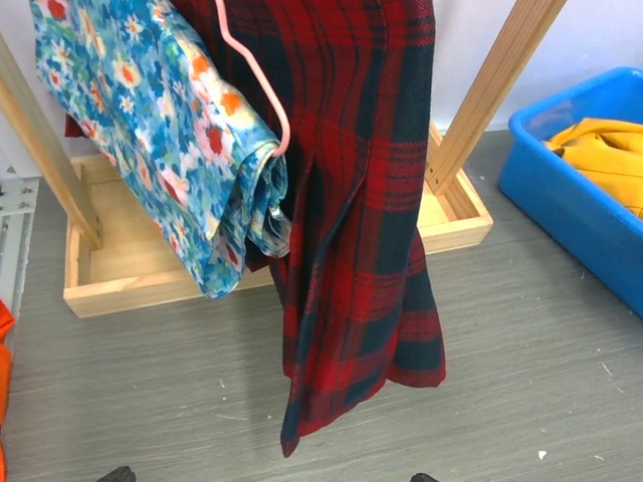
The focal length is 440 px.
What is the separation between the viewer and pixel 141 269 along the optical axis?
498 mm

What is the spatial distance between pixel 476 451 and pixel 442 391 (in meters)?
0.069

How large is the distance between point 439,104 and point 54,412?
0.653 meters

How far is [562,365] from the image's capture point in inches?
20.54

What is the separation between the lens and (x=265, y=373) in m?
0.474

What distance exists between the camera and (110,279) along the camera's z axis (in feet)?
1.587

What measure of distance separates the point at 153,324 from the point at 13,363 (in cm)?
15.4

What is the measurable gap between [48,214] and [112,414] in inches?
9.96

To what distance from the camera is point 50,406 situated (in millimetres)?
432

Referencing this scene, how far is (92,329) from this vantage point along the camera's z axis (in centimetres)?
46.2

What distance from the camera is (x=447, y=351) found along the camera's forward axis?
50.9 cm

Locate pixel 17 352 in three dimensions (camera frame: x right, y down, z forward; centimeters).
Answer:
(-33.4, 12.3, 44.3)

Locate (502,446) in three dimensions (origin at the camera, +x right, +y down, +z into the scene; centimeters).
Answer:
(19.4, 22.2, 48.3)

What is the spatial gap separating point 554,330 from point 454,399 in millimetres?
150

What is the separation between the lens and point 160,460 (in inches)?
16.95

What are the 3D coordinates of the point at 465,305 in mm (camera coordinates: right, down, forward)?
(169, 77, 529)

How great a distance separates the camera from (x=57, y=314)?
46.2 centimetres

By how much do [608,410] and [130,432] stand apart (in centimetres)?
52.5
